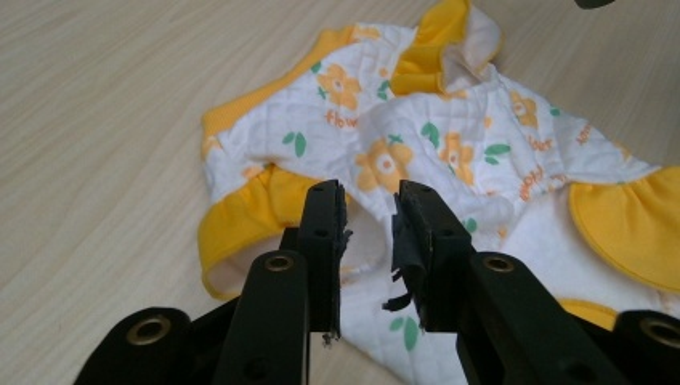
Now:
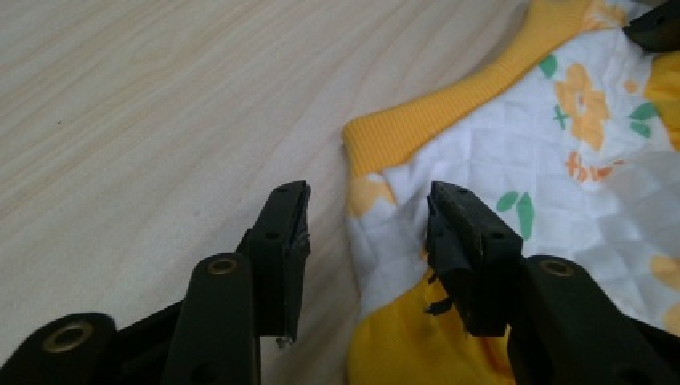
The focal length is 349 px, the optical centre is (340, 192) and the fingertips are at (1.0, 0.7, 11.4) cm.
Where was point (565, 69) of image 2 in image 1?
[326, 68]
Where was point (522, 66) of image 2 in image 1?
[302, 70]
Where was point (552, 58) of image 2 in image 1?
[319, 63]
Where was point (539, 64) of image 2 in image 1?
[311, 67]
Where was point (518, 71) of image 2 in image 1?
[299, 73]
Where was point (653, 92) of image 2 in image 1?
[396, 73]
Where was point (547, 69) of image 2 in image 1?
[315, 69]
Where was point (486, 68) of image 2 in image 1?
[286, 72]
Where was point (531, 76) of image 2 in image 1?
[305, 73]
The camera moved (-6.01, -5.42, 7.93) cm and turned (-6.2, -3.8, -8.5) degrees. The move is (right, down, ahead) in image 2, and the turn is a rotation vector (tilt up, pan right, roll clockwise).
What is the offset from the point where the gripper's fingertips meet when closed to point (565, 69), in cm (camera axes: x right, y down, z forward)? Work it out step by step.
Same point in image 1: (326, 68)
Lens distortion: small
Without the rotation = (326, 68) rotated by (6.2, 3.8, 8.5) degrees = (371, 25)
Parallax in x = 371 - 565 = -194 px
Pixels from centre = 371 - 340 = 31 px
Depth = (focal length * move right - pixels from centre * move ahead) / parallax = (349 * (-6.01) - 31 * 7.93) / (-194) = (-2097.49 - 245.83) / (-194) = -2343.32 / (-194) = 12.1 cm
Right of the camera = (x - centre x) * depth / focal length = (565 - 340) * 12.1 / 349 = 7.8 cm
Down from the camera = (y - centre y) * depth / focal length = (69 - 192) * 12.1 / 349 = -4.3 cm
From the fingertips = (right, down, depth) - fingertips = (7.8, -4.3, 12.1) - (1.0, 0.7, 11.4) = (6.8, -5.0, 0.7) cm
Would closing now pinch that exact spot? no
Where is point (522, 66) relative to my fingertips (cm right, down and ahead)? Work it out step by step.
Same point in image 1: (302, 70)
Lens distortion: small
Without the rotation = (302, 70) rotated by (6.2, 3.8, 8.5) degrees = (346, 24)
Parallax in x = 346 - 522 = -176 px
Pixels from centre = 346 - 340 = 6 px
Depth = (focal length * move right - pixels from centre * move ahead) / parallax = (349 * (-6.01) - 6 * 7.93) / (-176) = (-2097.49 - 47.58) / (-176) = -2145.07 / (-176) = 12.2 cm
Right of the camera = (x - centre x) * depth / focal length = (522 - 340) * 12.2 / 349 = 6.4 cm
Down from the camera = (y - centre y) * depth / focal length = (66 - 192) * 12.2 / 349 = -4.4 cm
From the fingertips = (right, down, depth) - fingertips = (6.4, -4.4, 12.2) - (1.0, 0.7, 11.4) = (5.4, -5.1, 0.8) cm
Would closing now pinch that exact spot? no
